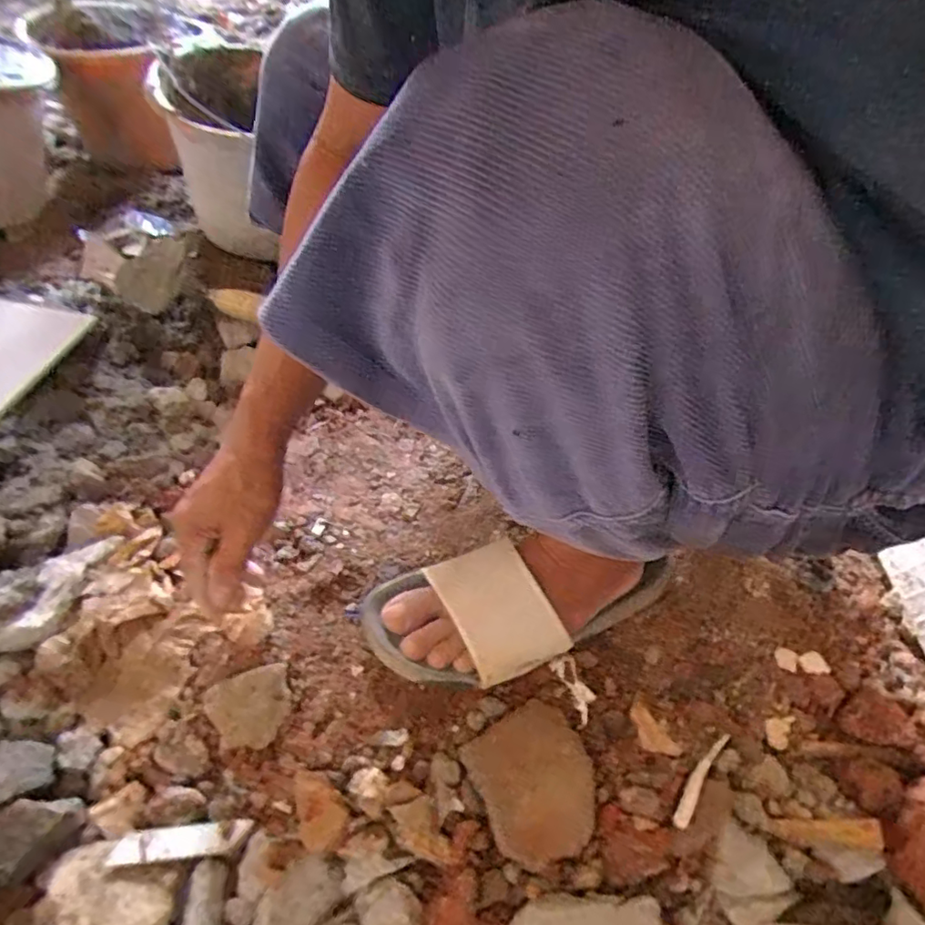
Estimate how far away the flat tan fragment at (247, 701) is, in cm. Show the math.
Edge pixels: (202, 706), (292, 706)
Real span ≈ 6.7 cm
Span in pixels = 292 - 202 = 90 px
Focal length ≈ 580 px
Depth = focal length · real span / span in pixels = 580 · 6.7 / 90 = 43.2 cm
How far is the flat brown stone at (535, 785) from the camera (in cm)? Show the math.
Edge pixels: (510, 712), (572, 858)
Real span ≈ 11.1 cm
Span in pixels = √((572 - 510)² + (858 - 712)²) = 159 px
Depth = focal length · real span / span in pixels = 580 · 11.1 / 159 = 40.5 cm
